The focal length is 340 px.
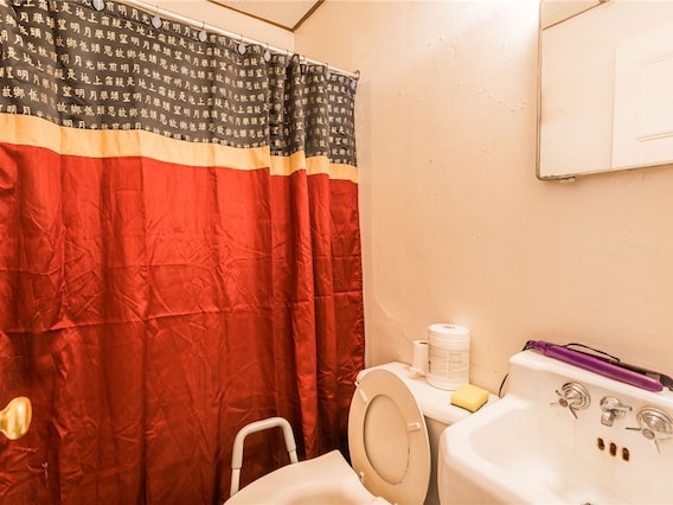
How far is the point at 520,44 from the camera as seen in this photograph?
3.04 feet

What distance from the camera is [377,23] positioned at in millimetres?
1357

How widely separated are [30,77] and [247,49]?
2.12 feet

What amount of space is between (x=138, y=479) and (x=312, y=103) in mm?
1413

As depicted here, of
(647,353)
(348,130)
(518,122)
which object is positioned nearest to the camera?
(647,353)

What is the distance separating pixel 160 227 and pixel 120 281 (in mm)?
200

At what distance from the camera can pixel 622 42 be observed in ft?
2.40

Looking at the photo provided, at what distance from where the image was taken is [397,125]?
4.27 feet

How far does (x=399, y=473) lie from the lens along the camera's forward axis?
1.02m

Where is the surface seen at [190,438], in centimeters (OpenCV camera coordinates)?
(-49, 62, 116)

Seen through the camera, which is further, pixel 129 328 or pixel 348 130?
pixel 348 130

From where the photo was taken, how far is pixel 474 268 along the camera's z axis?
1.06 metres

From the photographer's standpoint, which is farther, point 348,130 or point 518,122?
point 348,130

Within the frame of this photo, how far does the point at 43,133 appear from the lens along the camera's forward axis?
93cm

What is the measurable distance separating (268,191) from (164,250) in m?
0.40

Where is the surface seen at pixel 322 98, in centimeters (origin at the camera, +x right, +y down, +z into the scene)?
(-5, -59, 133)

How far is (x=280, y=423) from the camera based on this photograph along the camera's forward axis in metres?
1.22

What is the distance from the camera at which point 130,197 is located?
1.05 m

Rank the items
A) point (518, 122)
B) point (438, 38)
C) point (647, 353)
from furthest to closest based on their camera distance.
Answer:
point (438, 38) > point (518, 122) > point (647, 353)

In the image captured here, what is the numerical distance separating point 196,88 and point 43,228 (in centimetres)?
62

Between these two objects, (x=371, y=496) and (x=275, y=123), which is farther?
(x=275, y=123)

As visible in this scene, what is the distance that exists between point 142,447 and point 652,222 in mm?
1489

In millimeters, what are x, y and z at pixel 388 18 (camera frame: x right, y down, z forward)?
(198, -894, 1313)
